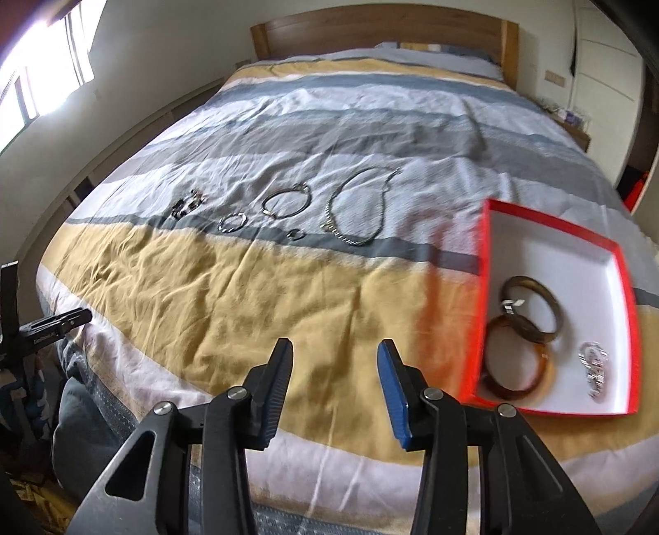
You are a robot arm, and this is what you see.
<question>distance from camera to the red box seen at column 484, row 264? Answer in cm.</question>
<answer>19.7 centimetres</answer>
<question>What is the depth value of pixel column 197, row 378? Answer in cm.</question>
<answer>19.5 centimetres</answer>
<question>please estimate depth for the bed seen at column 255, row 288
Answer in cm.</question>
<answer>24.9 centimetres</answer>
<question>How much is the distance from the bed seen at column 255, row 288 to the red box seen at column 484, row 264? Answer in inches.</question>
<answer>8.6 inches</answer>
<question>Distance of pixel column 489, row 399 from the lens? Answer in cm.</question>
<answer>15.6 centimetres</answer>
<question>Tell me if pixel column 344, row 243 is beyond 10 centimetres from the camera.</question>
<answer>yes</answer>
